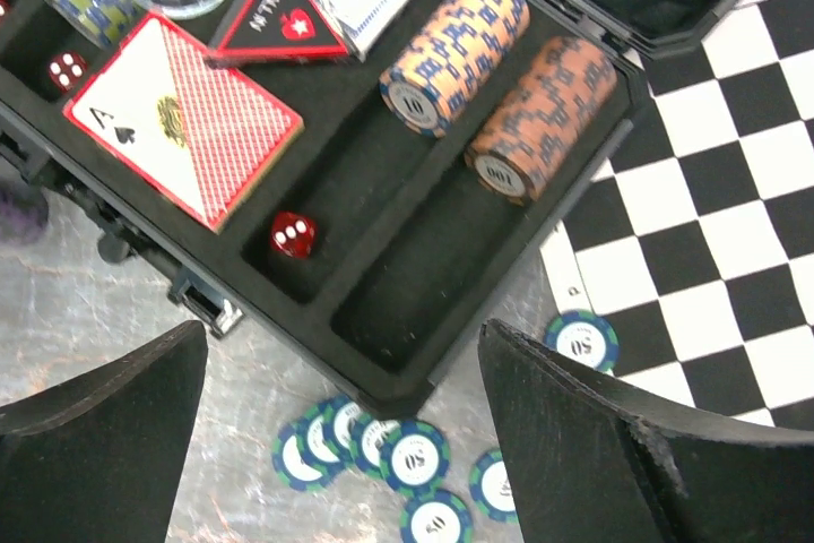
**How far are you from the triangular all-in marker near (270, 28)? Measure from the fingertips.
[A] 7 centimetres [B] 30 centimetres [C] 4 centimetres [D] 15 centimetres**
[D]

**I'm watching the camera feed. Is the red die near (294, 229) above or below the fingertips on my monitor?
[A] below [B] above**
[B]

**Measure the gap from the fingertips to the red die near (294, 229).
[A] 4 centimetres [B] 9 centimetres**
[B]

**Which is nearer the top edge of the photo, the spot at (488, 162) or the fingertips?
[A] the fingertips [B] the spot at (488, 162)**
[B]

